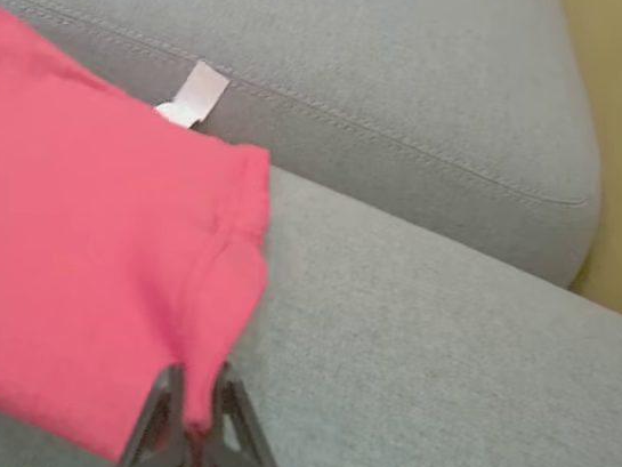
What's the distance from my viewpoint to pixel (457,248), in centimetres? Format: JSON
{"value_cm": 32.4}
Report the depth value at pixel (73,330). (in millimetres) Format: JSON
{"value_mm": 143}
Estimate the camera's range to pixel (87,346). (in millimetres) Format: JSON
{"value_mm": 141}
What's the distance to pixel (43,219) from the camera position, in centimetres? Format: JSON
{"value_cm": 17.5}
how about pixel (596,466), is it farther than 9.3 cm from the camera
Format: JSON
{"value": true}
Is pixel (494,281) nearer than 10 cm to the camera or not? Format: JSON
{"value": false}
